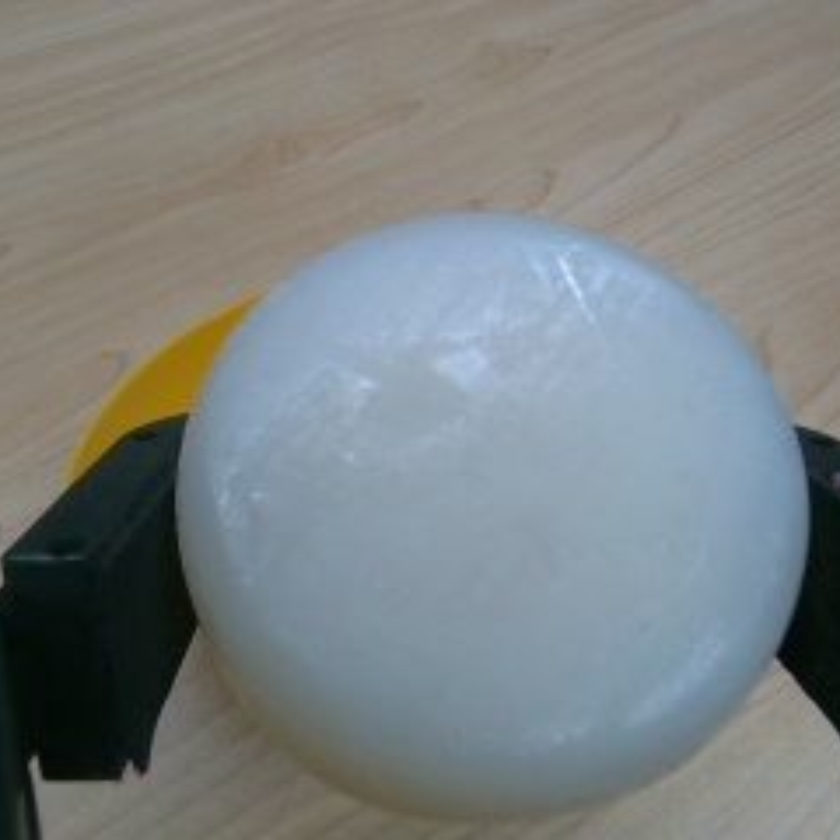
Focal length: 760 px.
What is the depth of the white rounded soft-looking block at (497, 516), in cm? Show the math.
Real span ≈ 6.4 cm
Opposite edges: (180, 516), (806, 516)
Apparent span = 806 − 180 = 626 px
Depth = focal length × real span / apparent span = 760 × 6.4 / 626 = 7.8 cm
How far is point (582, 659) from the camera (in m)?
0.068
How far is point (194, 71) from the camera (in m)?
0.308
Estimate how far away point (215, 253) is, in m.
0.259
